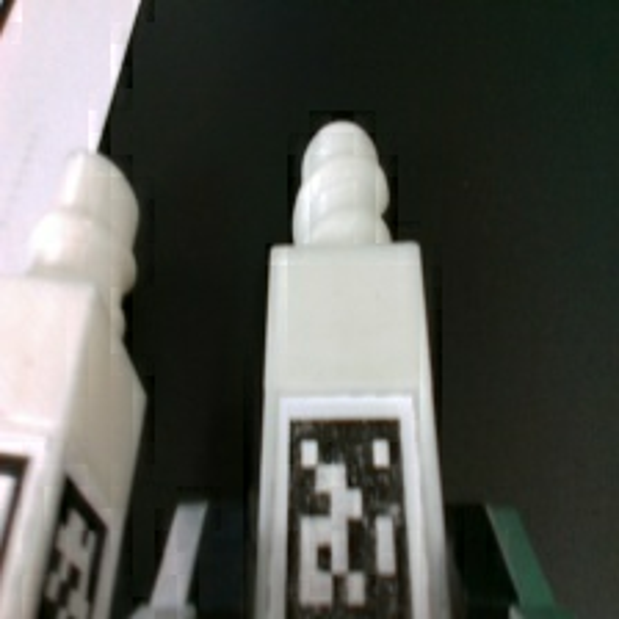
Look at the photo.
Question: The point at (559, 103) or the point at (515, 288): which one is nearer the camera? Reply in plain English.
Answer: That would be the point at (515, 288).

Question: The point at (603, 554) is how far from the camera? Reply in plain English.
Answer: I'd estimate 4.1 inches.

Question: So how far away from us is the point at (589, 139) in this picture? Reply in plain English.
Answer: Approximately 5.7 inches.

